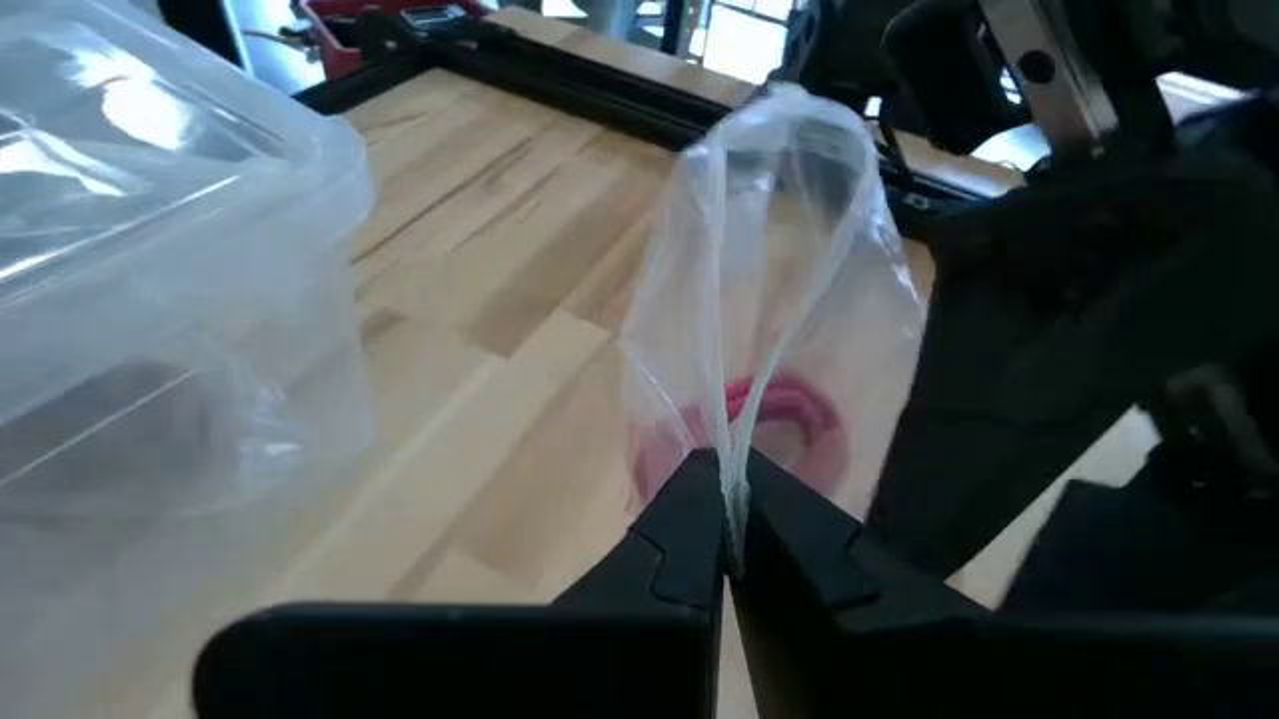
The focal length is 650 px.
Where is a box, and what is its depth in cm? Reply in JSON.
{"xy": [188, 188], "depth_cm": 19.7}
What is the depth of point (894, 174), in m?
0.53
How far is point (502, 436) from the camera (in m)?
0.34
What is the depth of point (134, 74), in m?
0.23
